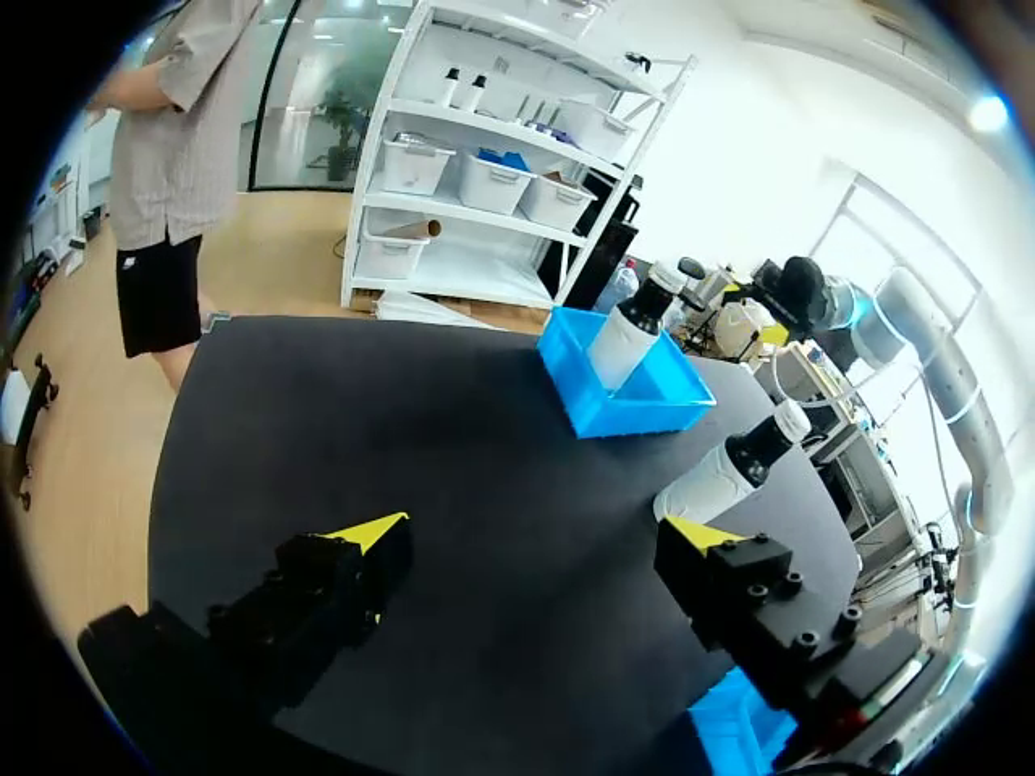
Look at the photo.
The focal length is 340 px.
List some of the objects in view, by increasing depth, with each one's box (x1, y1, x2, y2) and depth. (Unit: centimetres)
- black and white bottle: [653, 399, 810, 524], 27.9 cm
- black and white bottle: [587, 264, 686, 391], 36.1 cm
- blue plastic bin: [537, 307, 716, 438], 52.5 cm
- white metal shelf: [388, 99, 623, 178], 103.9 cm
- white plastic bin: [383, 141, 456, 196], 107.3 cm
- white plastic bin: [555, 99, 636, 162], 114.6 cm
- white plastic bin: [459, 154, 535, 215], 119.8 cm
- white metal shelf: [362, 173, 585, 247], 120.7 cm
- white plastic bin: [356, 225, 430, 280], 131.4 cm
- brown cardboard tube: [382, 220, 441, 239], 132.3 cm
- white plastic bin: [521, 176, 597, 231], 137.2 cm
- white metal shelf: [353, 239, 553, 310], 163.8 cm

